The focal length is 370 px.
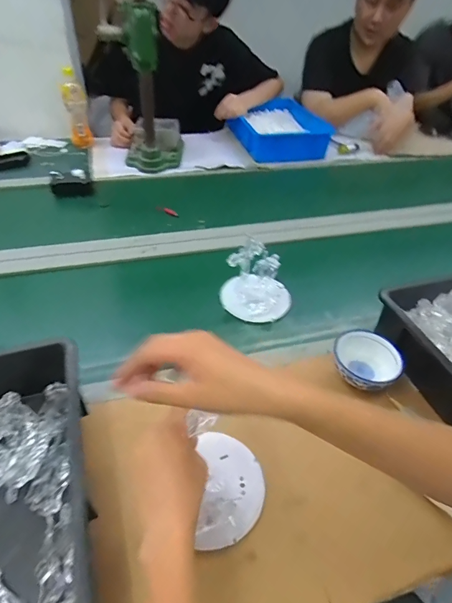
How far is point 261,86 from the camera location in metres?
1.587

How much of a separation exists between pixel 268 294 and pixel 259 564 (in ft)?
1.365

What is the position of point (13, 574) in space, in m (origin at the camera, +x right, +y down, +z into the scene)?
(-0.210, 0.269, 0.367)

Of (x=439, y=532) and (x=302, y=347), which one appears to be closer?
(x=439, y=532)

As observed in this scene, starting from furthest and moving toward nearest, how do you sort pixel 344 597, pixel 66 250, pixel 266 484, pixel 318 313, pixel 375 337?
pixel 318 313 > pixel 66 250 > pixel 375 337 > pixel 266 484 > pixel 344 597

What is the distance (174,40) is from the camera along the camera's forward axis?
1.241 metres

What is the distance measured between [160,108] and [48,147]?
41.8cm

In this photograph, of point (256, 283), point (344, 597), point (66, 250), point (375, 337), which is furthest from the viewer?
point (66, 250)

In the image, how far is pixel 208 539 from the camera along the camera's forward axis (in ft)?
1.310

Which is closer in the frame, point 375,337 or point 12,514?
point 12,514

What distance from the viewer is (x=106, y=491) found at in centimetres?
44.4

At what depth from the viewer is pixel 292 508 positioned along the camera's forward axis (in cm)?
43.4

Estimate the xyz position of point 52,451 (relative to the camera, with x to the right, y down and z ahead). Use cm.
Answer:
(-21.0, 18.1, 44.9)

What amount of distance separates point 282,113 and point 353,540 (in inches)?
59.36

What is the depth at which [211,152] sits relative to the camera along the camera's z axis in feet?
4.260

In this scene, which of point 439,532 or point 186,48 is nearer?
point 439,532

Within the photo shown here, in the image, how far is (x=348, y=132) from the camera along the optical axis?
1.602 m

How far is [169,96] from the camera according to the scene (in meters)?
1.318

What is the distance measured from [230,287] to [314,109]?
1.329 metres

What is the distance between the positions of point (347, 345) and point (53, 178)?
862 mm

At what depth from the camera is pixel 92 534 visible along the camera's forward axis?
0.412 meters

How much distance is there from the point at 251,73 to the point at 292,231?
3.173ft

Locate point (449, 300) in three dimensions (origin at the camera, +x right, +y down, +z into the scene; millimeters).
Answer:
(382, -2, 636)
